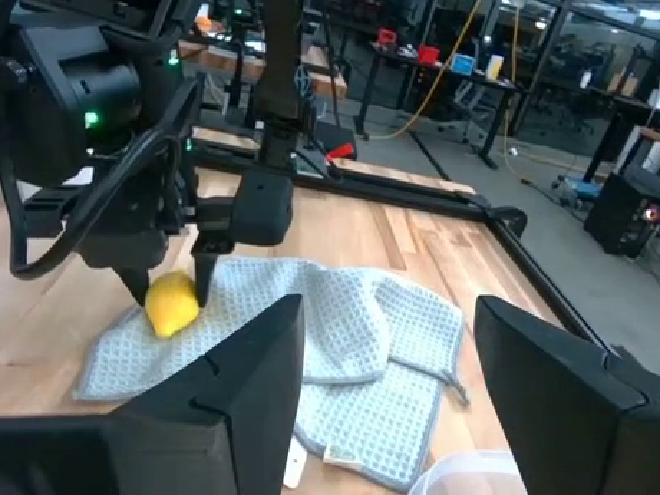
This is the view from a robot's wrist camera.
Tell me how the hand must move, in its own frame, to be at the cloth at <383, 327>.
Right: 1.3 cm, down: 17.4 cm, forward: 27.7 cm.

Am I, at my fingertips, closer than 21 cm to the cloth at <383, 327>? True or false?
False.

